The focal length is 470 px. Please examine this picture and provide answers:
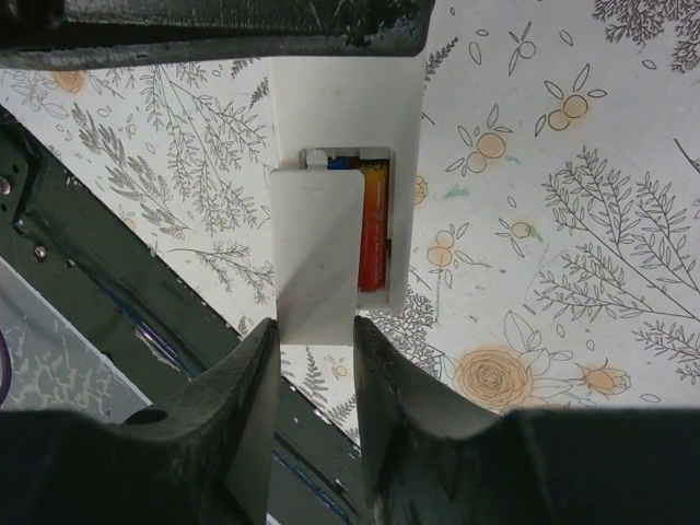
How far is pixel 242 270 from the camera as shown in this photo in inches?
11.74

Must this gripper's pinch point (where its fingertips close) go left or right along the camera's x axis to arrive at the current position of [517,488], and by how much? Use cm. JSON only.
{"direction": "right", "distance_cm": 2.2}

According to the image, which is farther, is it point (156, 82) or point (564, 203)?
point (156, 82)

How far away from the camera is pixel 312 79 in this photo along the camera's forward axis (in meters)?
0.10

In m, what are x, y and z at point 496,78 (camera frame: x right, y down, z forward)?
(0.064, -0.081, 0.212)

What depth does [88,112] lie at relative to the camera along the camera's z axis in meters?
0.29

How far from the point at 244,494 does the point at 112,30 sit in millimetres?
83

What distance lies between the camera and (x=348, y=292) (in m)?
0.13

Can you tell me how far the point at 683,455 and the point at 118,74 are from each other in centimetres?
31.6

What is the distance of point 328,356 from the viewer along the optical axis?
301mm

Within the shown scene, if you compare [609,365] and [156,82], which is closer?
[609,365]

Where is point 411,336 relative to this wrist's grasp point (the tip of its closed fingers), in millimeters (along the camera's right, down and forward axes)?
(46, 23, 127)

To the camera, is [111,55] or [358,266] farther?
[358,266]

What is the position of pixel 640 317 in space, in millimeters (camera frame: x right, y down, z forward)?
(137, 26, 231)

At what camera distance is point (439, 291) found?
260mm

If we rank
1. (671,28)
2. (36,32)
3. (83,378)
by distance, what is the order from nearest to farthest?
(36,32), (671,28), (83,378)

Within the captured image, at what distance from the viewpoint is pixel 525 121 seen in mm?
215

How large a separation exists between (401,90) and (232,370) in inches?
2.78

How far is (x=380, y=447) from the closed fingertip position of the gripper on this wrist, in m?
0.07

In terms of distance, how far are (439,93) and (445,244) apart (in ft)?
0.24

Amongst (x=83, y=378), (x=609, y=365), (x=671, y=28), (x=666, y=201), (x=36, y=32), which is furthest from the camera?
(x=83, y=378)

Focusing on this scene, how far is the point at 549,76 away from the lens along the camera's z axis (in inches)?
8.10

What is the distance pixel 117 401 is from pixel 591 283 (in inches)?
14.54

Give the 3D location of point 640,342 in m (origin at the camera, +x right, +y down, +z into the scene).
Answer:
(0.140, 0.039, 0.236)

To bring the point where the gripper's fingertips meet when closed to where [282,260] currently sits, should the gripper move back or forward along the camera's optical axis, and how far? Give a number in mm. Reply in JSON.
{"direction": "back", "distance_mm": 22}

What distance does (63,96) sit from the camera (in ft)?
0.96

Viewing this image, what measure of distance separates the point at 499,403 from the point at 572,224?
0.11 metres
